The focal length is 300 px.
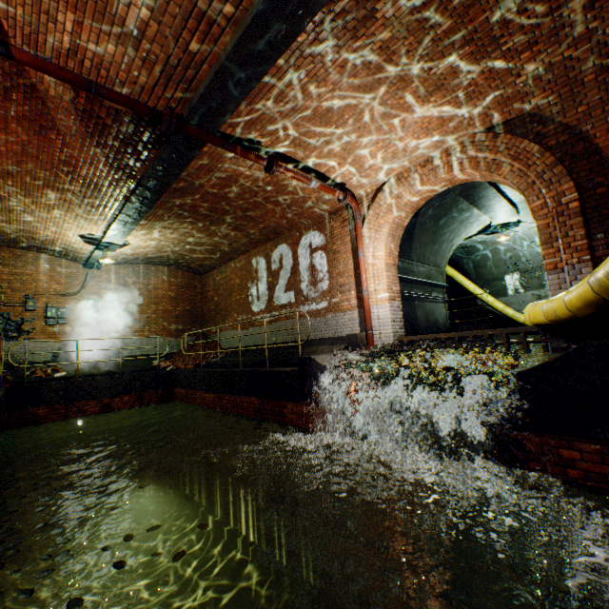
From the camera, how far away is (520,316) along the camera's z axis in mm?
13359

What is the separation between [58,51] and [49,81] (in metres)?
0.65

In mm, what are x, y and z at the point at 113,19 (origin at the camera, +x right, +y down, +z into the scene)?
(-2372, -3543, 3785)

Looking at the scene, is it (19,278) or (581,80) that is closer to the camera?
(581,80)

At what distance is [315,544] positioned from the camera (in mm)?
6109

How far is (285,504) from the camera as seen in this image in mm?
6805

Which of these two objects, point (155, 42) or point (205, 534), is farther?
point (205, 534)

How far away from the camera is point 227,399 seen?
8.83 metres

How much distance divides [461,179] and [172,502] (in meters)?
13.2

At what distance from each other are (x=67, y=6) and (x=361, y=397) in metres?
6.68

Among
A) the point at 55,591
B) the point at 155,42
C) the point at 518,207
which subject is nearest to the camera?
the point at 155,42

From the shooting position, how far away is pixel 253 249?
39.9ft

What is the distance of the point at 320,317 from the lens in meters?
9.36

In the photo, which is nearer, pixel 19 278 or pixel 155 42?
pixel 155 42

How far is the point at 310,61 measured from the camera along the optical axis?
4.42m

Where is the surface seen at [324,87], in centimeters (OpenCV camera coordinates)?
(32, -358, 502)

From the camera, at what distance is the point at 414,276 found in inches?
405

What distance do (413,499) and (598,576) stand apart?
2.16 m

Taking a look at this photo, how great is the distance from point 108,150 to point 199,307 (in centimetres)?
998

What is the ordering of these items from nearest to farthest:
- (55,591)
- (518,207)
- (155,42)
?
(155,42), (55,591), (518,207)

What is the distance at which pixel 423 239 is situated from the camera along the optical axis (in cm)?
1029

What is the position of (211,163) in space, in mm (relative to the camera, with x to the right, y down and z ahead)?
(-2005, -3054, 6582)

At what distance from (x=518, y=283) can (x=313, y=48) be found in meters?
14.0
